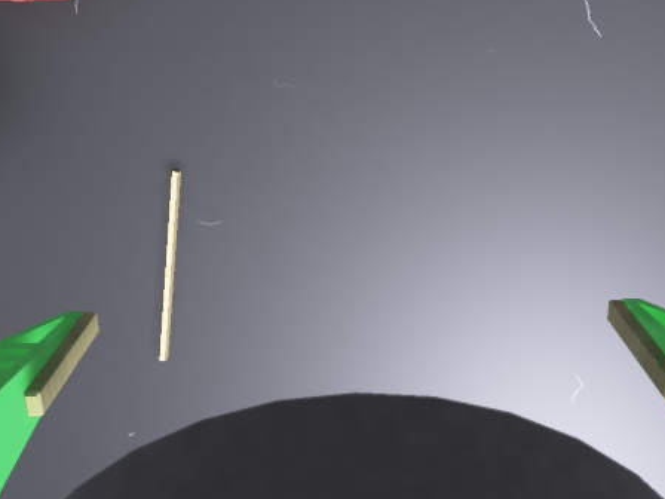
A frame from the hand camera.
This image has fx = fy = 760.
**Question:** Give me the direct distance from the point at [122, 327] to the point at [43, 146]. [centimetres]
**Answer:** 6.5 cm

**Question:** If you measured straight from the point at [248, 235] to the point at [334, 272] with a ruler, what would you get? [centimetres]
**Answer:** 3.0 cm

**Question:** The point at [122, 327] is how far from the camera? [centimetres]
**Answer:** 25.9 cm

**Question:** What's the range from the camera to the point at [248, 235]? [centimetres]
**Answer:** 24.6 cm

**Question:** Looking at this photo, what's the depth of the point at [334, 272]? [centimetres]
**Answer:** 24.9 cm

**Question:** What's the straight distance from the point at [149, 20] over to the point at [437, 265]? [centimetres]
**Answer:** 11.7 cm

